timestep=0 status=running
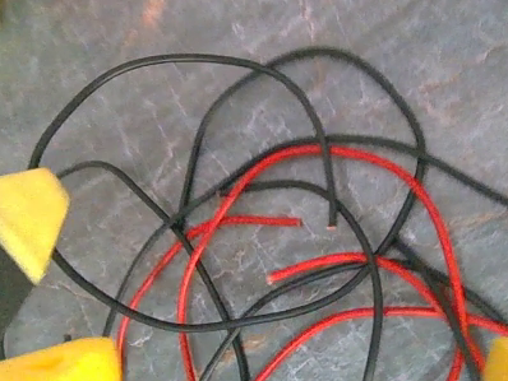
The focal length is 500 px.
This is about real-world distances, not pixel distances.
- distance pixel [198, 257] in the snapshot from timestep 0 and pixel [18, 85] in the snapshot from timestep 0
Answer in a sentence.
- They're about 0.159 m apart.
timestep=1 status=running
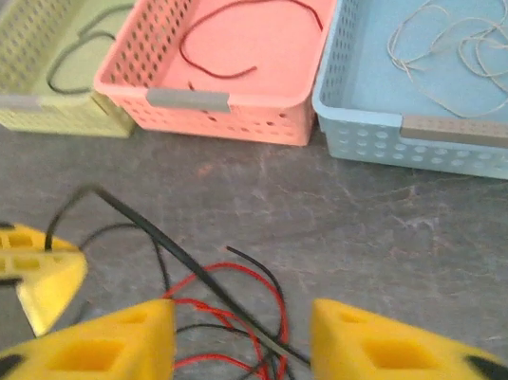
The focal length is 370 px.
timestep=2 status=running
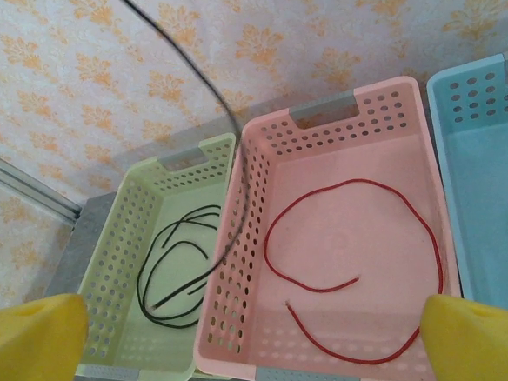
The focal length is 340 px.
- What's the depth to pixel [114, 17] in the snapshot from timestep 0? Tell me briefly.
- Estimated at 0.265 m.
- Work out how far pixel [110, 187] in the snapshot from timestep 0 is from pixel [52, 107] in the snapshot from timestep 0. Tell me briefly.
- Around 0.062 m.
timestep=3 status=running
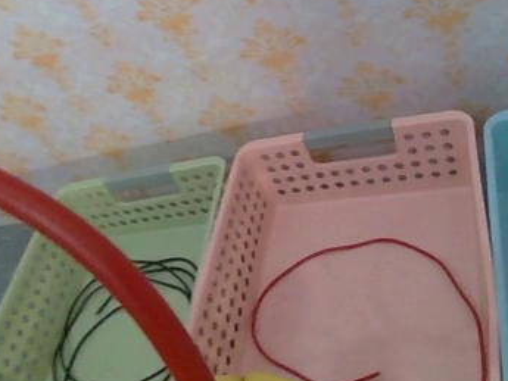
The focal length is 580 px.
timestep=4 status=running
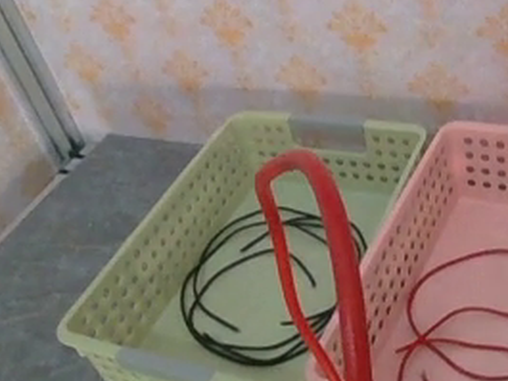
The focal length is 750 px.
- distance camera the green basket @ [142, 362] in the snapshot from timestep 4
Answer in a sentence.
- It's roughly 0.544 m from the lens.
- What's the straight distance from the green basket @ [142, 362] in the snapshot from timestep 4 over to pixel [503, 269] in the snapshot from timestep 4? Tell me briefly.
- 0.299 m
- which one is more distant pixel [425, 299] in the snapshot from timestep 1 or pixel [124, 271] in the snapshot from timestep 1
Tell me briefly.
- pixel [124, 271] in the snapshot from timestep 1
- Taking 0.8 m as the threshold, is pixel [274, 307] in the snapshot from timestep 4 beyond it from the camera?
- No.
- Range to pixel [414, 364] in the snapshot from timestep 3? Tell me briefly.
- Estimated at 0.428 m.
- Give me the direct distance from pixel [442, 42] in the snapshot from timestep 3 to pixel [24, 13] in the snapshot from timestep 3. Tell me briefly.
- Around 0.361 m, point to point.
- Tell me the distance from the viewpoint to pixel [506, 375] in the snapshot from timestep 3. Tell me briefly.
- 0.320 m, roughly.
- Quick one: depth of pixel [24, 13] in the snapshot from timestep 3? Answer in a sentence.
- It's roughly 0.506 m from the lens.
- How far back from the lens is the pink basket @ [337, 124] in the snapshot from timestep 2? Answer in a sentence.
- It's 0.414 m away.
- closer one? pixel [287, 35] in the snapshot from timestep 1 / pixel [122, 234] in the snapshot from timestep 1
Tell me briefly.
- Pixel [122, 234] in the snapshot from timestep 1.
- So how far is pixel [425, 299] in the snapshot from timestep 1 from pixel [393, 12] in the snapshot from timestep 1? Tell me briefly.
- Just about 0.307 m.
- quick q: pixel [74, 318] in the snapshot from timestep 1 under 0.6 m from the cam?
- Yes.
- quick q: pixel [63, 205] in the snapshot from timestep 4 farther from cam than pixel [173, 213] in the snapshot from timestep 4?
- Yes.
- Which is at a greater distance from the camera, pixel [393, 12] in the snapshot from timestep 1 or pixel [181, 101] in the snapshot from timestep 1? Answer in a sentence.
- My answer is pixel [393, 12] in the snapshot from timestep 1.
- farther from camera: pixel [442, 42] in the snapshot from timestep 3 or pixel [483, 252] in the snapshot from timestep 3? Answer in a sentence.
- Pixel [442, 42] in the snapshot from timestep 3 is the farther one.
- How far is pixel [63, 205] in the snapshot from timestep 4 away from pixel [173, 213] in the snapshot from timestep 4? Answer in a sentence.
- It comes to 0.219 m.
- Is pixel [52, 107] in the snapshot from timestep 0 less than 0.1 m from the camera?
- No.
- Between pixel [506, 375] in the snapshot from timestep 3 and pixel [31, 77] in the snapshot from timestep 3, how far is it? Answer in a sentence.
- That's roughly 0.485 m.
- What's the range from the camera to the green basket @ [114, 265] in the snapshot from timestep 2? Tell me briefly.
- Estimated at 0.480 m.
